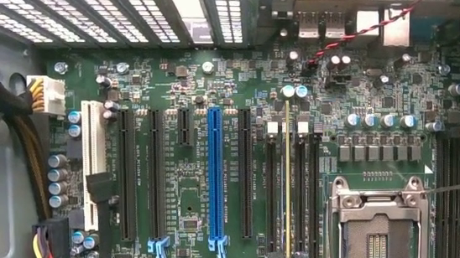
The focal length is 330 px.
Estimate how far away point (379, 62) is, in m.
0.237
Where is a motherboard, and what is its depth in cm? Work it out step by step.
Pixel: (243, 156)
Edges: (51, 197), (455, 181)
Size in the image = √((455 - 51)² + (197 - 181)²) = 404 px
Physical size ≈ 28.3 cm
Distance = focal length × physical size / size in the image = 330 × 28.3 / 404 = 23.1 cm
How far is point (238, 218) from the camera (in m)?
0.235
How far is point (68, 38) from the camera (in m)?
0.204
